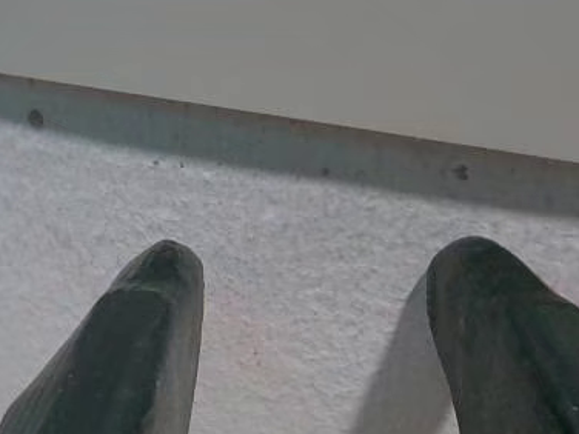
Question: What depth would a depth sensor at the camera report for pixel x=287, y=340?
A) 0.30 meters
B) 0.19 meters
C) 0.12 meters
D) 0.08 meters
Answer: C

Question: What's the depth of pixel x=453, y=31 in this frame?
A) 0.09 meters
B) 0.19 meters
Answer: A

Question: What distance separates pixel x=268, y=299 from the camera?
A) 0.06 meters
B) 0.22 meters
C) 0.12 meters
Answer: C

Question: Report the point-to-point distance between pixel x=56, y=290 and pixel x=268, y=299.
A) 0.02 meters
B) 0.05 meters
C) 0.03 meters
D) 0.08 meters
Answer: B

